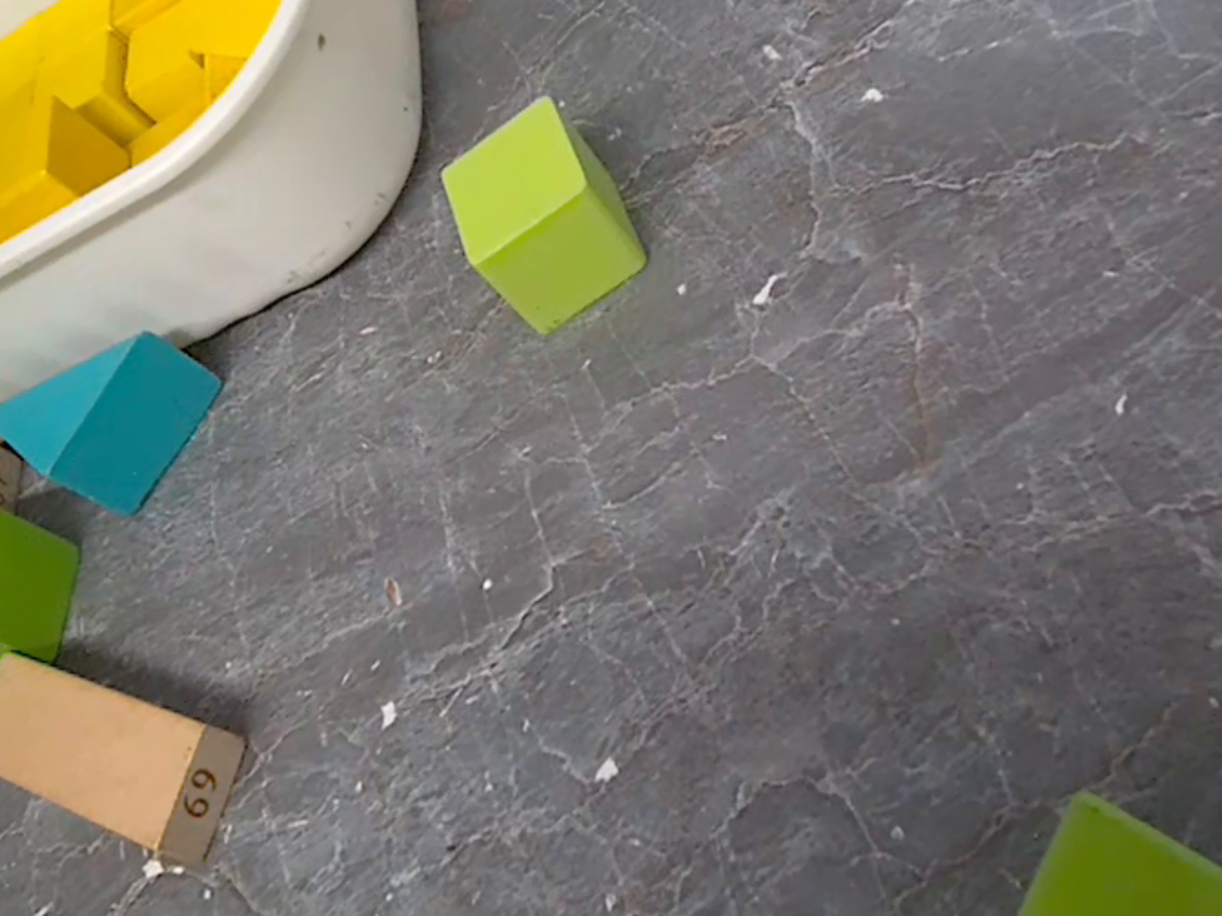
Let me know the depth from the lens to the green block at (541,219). Its depth is about 0.255 meters.
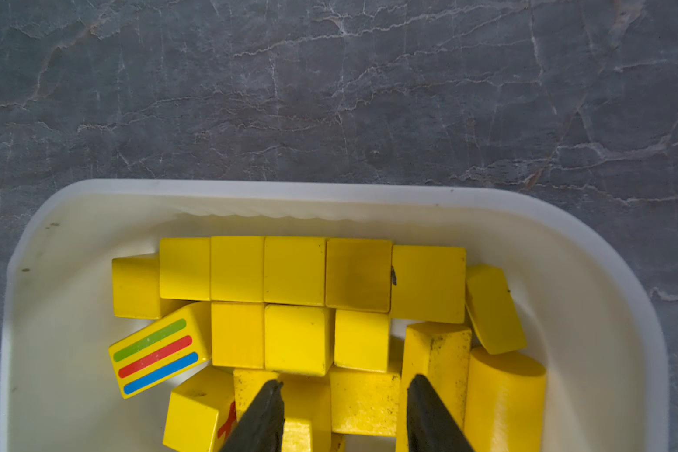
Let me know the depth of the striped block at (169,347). Its depth is about 0.154 meters.
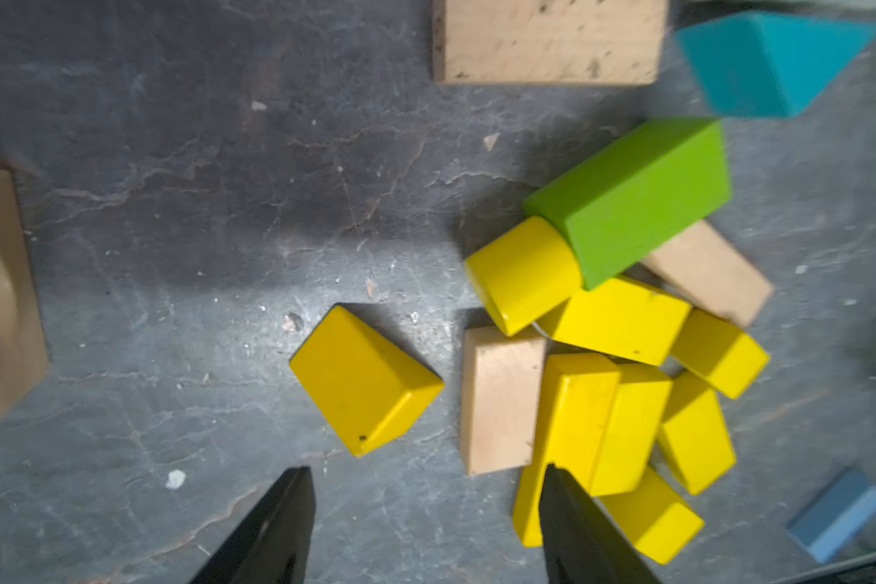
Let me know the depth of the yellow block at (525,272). Its depth is about 0.130 meters.
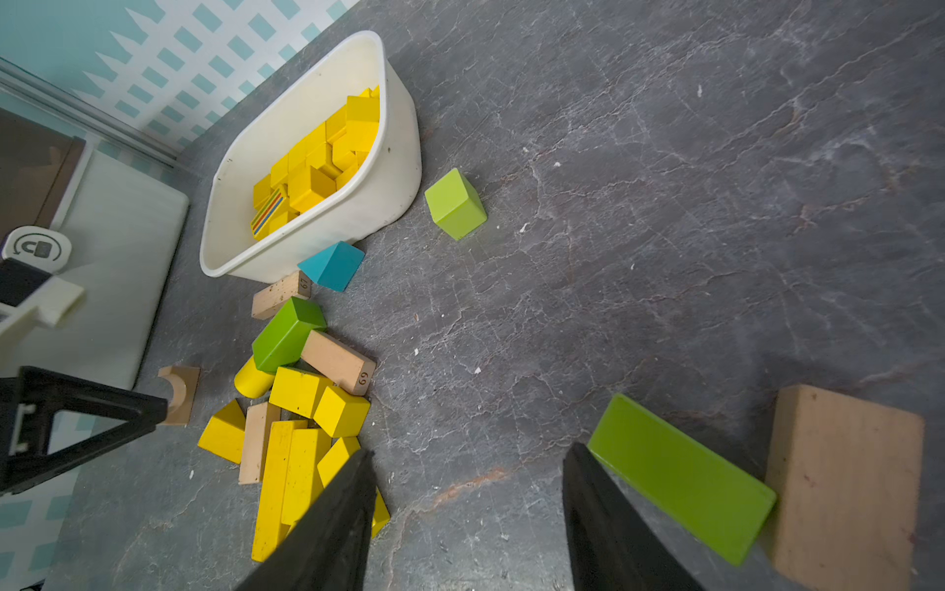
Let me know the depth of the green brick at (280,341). Its depth is about 0.285 meters.
